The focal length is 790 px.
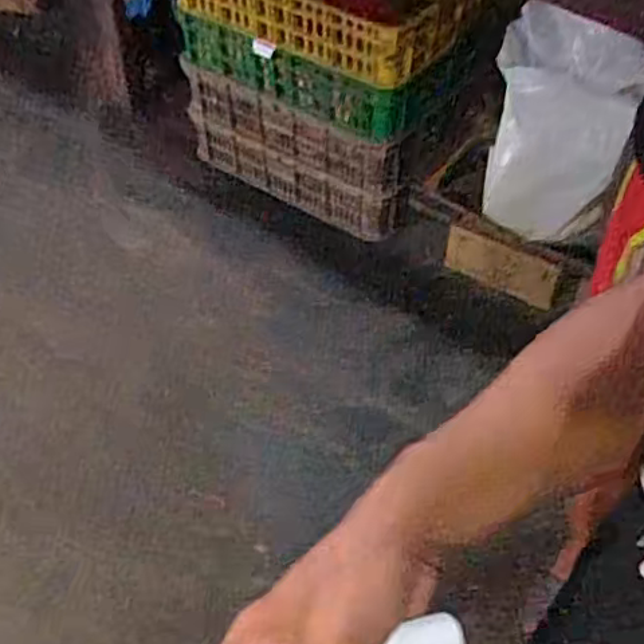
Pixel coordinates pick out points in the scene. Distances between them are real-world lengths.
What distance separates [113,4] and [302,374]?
1.147 meters

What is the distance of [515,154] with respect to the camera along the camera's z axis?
1.363 m

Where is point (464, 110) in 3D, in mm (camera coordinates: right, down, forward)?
(310, -457, 1709)

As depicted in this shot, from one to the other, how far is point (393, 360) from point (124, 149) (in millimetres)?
824

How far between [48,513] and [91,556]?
10.6 cm

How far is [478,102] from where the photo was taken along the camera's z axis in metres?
1.708

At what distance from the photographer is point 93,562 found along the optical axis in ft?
4.596

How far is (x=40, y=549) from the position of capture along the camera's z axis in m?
1.390

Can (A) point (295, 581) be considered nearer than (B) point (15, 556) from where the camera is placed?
Yes

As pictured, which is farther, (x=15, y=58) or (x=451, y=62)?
(x=15, y=58)

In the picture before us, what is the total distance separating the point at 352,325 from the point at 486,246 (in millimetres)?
328

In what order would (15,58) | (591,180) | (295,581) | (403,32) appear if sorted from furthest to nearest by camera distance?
1. (15,58)
2. (403,32)
3. (591,180)
4. (295,581)

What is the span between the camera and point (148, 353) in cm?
162.2

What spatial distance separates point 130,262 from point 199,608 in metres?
0.804

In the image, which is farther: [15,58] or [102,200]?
[15,58]

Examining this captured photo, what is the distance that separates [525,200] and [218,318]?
2.307ft

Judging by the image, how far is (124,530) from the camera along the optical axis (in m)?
1.410

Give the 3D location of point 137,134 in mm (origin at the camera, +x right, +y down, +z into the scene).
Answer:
(-432, -439, 1900)

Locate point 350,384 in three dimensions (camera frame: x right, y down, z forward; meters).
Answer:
(0.060, 0.129, 1.634)

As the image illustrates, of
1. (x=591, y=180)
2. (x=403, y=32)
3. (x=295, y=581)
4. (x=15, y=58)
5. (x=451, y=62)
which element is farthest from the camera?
(x=15, y=58)

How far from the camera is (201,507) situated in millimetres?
1464

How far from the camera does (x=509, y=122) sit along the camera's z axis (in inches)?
54.18

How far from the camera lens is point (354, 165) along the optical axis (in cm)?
175.1
